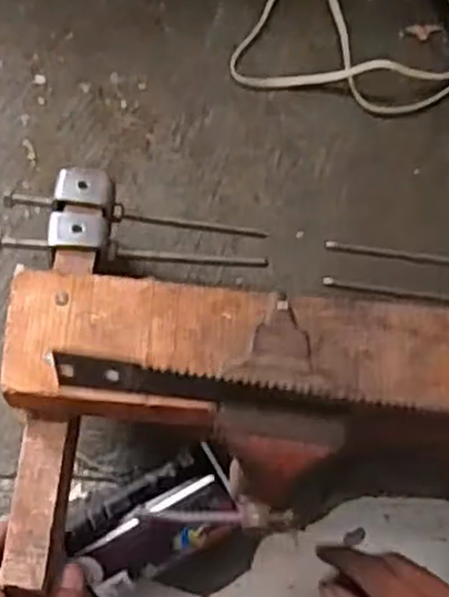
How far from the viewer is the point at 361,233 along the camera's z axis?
63.6 centimetres

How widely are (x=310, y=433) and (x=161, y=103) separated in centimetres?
36.2

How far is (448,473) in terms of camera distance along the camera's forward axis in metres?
0.583

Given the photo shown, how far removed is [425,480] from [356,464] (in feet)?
0.175

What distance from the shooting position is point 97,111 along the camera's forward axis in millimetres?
638

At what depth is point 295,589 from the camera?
57.2 centimetres

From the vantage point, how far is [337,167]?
0.642 meters

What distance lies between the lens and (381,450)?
1.919 ft

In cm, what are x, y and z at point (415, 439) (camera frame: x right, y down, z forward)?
(14.2, 10.7, 58.2)

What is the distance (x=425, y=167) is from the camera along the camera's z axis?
0.643 m

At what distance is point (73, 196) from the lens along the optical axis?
53.3cm

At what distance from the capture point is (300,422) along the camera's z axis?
0.365m

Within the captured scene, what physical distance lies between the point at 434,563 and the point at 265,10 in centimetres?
45.2

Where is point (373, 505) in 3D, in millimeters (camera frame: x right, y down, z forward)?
(113, 159, 585)

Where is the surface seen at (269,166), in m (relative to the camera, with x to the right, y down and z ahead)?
(0.036, -0.101, 0.639)
